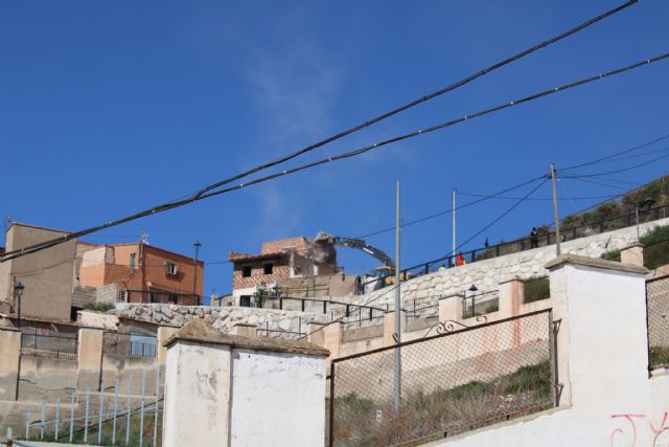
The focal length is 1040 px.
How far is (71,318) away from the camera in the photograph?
42.3 meters

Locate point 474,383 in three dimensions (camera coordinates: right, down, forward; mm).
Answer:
(1962, 2249, 14656)

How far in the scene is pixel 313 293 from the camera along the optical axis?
193ft

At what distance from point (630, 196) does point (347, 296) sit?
20383 millimetres

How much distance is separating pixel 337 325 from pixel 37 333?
32.9 ft

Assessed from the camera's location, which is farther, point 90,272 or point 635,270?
point 90,272

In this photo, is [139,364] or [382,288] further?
[382,288]

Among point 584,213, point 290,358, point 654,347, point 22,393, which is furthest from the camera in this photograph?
point 584,213

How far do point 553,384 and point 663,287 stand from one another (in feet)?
16.9

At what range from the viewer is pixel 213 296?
5931 cm

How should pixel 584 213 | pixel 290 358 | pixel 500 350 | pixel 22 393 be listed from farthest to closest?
1. pixel 584 213
2. pixel 22 393
3. pixel 500 350
4. pixel 290 358

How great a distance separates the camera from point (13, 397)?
1178 inches

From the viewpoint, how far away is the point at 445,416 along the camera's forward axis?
11.4 m

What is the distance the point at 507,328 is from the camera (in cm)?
2105

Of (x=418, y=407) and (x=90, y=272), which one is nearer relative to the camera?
(x=418, y=407)

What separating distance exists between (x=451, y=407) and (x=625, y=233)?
1195 inches

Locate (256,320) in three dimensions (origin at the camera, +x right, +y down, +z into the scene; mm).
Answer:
(-3490, 4357, 46719)

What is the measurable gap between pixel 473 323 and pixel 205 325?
21328 mm

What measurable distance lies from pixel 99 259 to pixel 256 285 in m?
10.0

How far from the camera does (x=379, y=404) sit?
12312mm

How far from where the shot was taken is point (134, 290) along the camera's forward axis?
2314 inches

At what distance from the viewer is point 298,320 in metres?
44.7

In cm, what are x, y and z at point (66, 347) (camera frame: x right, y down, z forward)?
(-844, 388, 3281)
